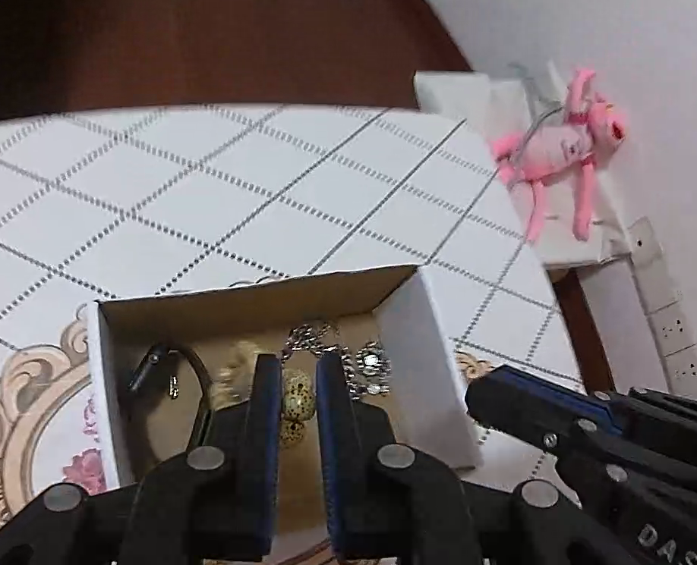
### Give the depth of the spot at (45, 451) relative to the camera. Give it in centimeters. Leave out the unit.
21.1

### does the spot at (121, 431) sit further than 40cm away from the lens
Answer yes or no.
No.

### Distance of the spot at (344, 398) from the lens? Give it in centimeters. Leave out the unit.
10.1

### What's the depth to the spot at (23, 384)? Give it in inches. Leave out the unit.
8.7

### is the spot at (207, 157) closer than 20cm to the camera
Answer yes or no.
No.

